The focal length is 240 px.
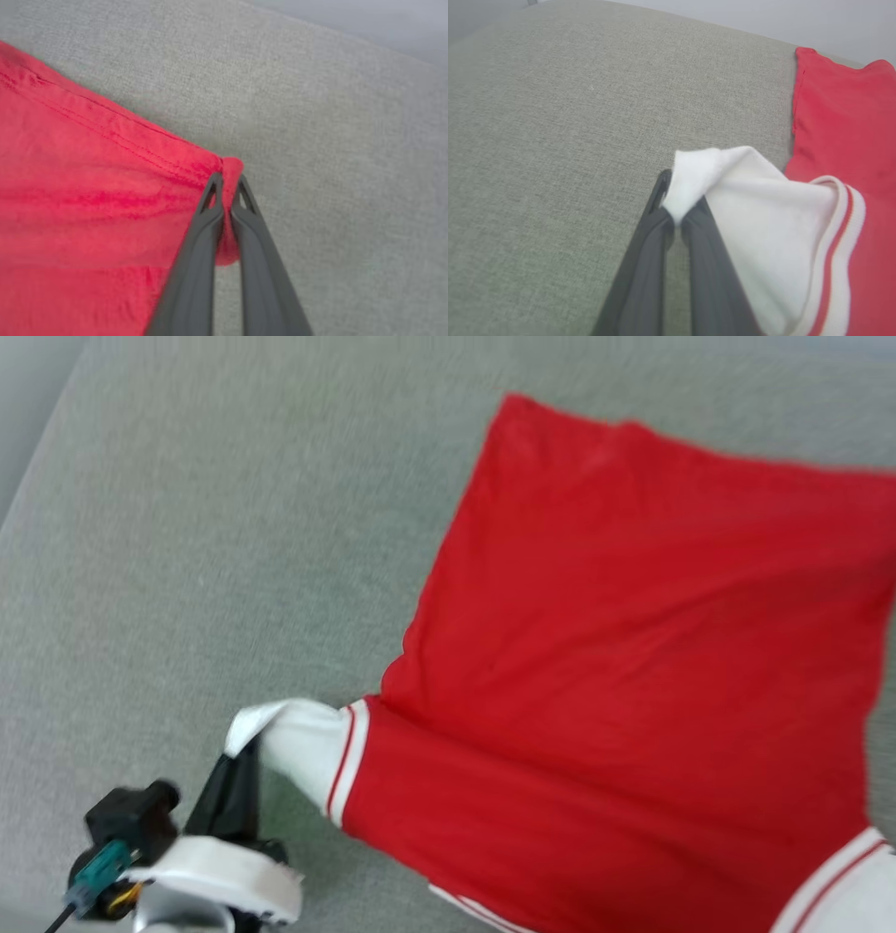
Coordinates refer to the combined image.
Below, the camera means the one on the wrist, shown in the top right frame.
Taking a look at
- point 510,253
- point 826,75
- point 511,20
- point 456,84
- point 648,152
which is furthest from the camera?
point 511,20

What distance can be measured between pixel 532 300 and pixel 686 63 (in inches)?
9.39

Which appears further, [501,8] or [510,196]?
[501,8]

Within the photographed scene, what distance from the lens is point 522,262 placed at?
0.133 m

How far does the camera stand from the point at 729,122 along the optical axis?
0.668 ft

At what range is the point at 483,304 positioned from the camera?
0.402ft

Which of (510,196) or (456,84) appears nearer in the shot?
(510,196)

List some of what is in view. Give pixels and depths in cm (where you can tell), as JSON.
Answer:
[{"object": "pale wall", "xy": [768, 10], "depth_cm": 46.7}, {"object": "sleeve", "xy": [768, 224]}]

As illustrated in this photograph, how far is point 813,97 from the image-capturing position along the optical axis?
233mm

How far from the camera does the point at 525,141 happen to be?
17.7cm

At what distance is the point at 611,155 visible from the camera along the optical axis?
17.4cm

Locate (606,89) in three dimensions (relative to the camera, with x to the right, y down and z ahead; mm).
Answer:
(-58, -70, 216)

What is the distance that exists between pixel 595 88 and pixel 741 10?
434mm

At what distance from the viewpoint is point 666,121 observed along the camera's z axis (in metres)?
0.197

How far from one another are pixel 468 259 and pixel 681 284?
11.4 cm

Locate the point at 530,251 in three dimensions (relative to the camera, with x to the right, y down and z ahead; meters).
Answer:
(-0.077, 0.045, 0.136)

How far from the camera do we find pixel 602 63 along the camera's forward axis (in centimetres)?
24.2

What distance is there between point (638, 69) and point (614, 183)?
5.32 inches
